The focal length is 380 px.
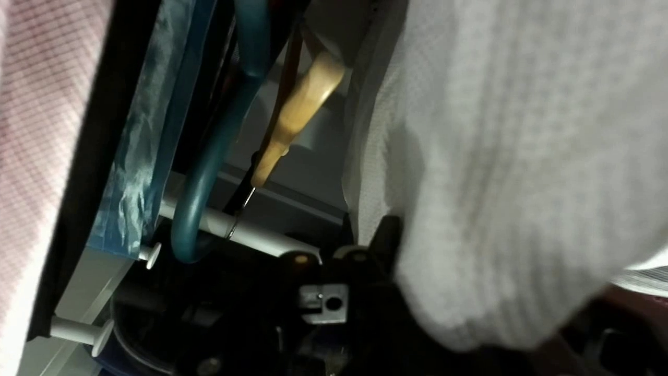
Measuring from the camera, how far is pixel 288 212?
0.668 meters

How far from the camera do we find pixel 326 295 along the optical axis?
0.391 feet

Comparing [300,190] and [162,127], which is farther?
[300,190]

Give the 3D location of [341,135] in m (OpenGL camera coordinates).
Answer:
(0.008, 0.093, -0.646)

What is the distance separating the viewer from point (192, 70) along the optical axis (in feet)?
0.656

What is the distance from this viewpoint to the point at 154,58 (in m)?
0.191

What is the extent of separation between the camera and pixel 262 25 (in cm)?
19.9

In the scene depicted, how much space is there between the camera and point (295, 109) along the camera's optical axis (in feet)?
0.556

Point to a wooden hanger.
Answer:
(299, 115)

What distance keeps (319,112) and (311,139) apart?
0.047m

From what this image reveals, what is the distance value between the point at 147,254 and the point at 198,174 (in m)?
0.061

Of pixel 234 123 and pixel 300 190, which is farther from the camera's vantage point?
pixel 300 190

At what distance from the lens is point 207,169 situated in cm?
26.0

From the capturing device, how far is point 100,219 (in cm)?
22.7

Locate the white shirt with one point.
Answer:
[522, 157]

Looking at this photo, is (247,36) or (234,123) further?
(234,123)

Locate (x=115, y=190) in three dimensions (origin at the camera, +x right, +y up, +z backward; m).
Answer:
(-0.128, 0.000, -0.221)

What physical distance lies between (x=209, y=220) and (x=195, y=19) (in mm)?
243

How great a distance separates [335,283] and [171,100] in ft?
0.475
